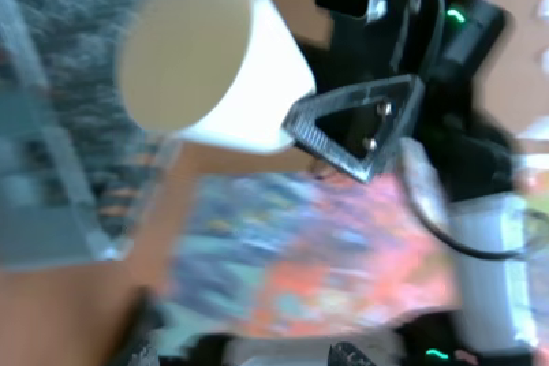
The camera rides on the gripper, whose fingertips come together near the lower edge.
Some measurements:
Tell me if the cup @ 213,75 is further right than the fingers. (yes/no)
No.

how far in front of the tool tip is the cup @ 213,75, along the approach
About 0.116m.

